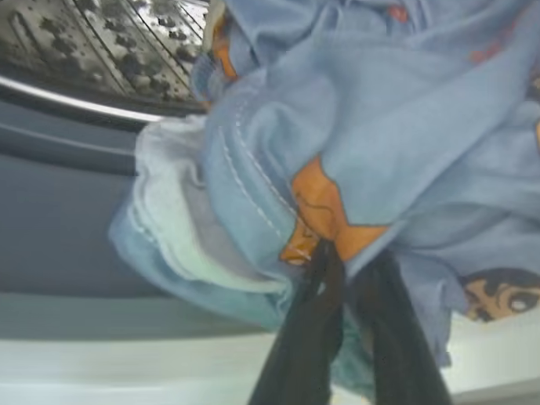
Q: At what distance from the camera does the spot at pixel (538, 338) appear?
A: 14.6 cm
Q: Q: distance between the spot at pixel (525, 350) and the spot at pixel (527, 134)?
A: 12.4 cm
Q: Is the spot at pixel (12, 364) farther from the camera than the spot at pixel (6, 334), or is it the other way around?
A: The spot at pixel (12, 364)
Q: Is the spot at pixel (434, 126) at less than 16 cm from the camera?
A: Yes
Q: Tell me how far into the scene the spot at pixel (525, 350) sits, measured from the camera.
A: 14.9 cm
